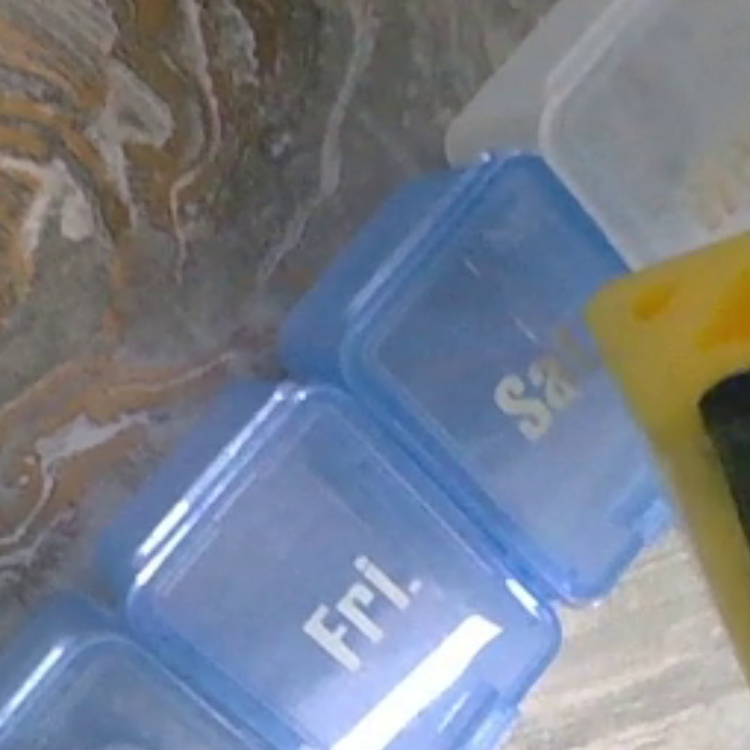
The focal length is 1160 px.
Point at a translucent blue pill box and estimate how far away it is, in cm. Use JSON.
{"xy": [439, 319], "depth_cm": 10.4}
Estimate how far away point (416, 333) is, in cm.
10.4
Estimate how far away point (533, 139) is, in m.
0.107
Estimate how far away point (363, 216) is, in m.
0.124
